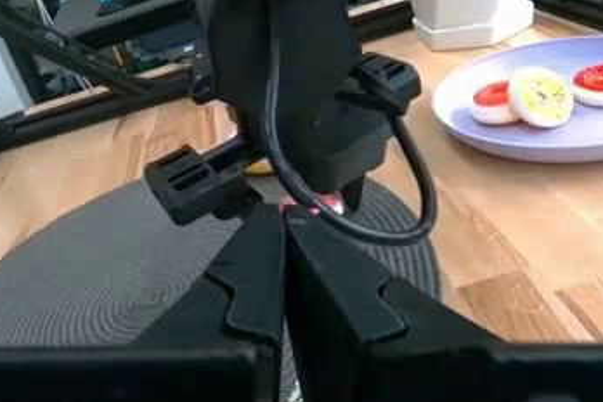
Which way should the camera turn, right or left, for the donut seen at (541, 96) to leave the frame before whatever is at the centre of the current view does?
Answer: Left
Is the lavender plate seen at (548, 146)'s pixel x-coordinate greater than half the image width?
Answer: Yes
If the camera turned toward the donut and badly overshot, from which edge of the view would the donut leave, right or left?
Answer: Left
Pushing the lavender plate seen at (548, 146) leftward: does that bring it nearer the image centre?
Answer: Yes
